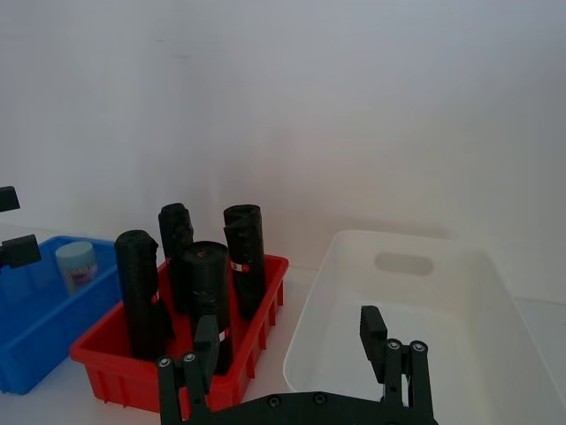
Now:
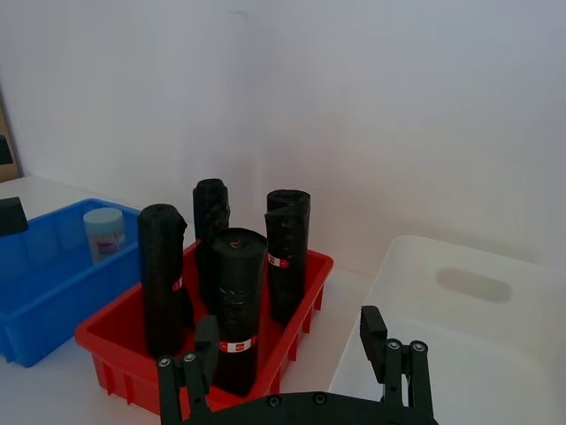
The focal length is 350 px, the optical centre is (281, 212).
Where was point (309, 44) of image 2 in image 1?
[245, 79]
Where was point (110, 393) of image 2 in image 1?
[106, 402]
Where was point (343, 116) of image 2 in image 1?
[281, 137]
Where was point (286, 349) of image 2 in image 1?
[253, 338]
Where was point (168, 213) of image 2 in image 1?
[141, 237]
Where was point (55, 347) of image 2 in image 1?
[46, 373]
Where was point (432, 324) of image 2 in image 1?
[376, 302]
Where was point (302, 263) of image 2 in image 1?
[261, 266]
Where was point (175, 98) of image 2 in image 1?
[129, 134]
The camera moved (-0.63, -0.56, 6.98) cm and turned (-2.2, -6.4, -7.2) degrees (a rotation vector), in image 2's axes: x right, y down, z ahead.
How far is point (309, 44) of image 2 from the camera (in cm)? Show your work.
In image 1: (245, 79)
Lens distortion: small
Without the rotation = (245, 79) rotated by (2.2, 6.4, 7.2) degrees = (302, 63)
Shift in y = 63 - 44 = 19 px
Pixels from centre = 63 - 212 = -149 px
Depth = (focal length · move down - pixels from centre · move ahead) / shift = (350 · (-0.56) - (-149) · 6.98) / 19 = (-196 - (-1040.02)) / 19 = 844.02 / 19 = 44.4 cm
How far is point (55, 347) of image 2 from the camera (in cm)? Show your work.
In image 1: (46, 373)
Lens distortion: small
Without the rotation = (46, 373) rotated by (2.2, 6.4, 7.2) degrees = (86, 321)
Shift in x = 86 - 55 = 31 px
Pixels from centre = 86 - 281 = -195 px
Depth = (focal length · move right - pixels from centre · move ahead) / shift = (350 · (-0.63) - (-195) · 6.98) / 31 = (-220.5 - (-1361.1)) / 31 = 1140.6 / 31 = 36.8 cm
